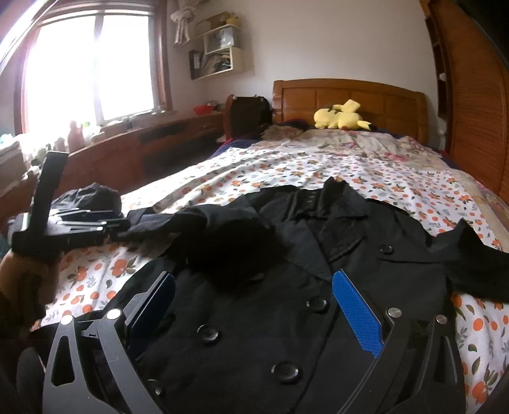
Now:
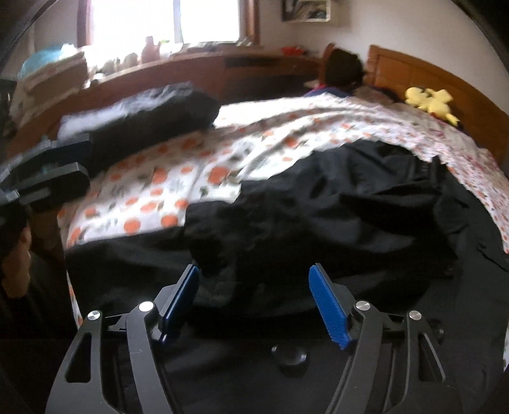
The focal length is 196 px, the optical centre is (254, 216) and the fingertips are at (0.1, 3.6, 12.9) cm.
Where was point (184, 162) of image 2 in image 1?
[97, 259]
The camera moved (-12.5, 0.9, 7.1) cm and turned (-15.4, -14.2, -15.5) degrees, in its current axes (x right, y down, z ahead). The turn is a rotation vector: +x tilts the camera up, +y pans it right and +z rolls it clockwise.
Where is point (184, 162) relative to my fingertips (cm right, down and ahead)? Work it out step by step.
Match in image 1: (97, 259)
Lens distortion: too large to triangulate
Estimated depth ≈ 30.6 cm
Right of the camera ≈ -11.7 cm
Down from the camera ≈ -9.1 cm
Offset = (right, down, depth) − fingertips = (-11.7, -9.1, 30.6) − (0.1, 3.6, 12.9) = (-11.8, -12.7, 17.7) cm
Would the fingertips close on that exact spot? no
